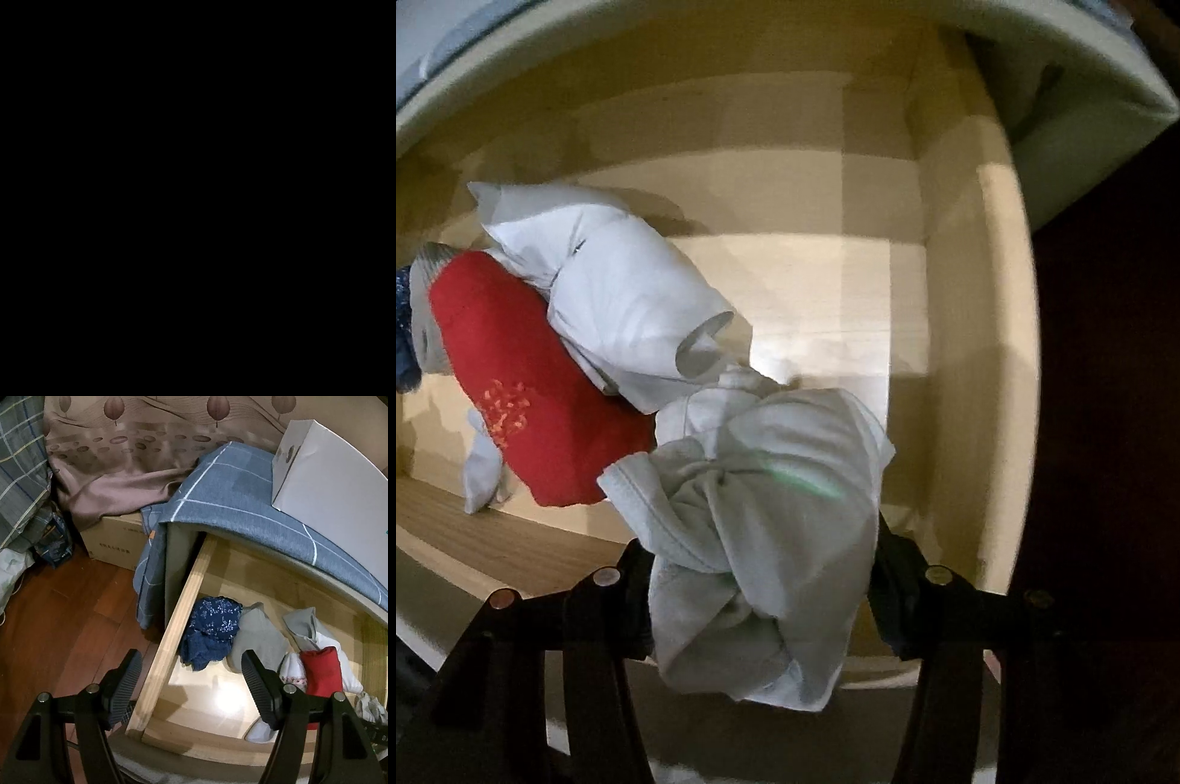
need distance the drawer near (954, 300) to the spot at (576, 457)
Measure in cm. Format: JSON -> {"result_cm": 15}
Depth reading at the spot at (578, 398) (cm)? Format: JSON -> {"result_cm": 12}
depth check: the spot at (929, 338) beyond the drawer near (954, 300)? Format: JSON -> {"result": true}
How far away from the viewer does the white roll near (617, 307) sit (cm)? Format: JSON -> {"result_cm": 12}
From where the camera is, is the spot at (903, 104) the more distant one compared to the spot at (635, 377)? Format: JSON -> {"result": true}
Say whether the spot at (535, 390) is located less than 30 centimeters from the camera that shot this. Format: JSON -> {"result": true}
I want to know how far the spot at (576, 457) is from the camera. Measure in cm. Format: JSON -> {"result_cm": 12}
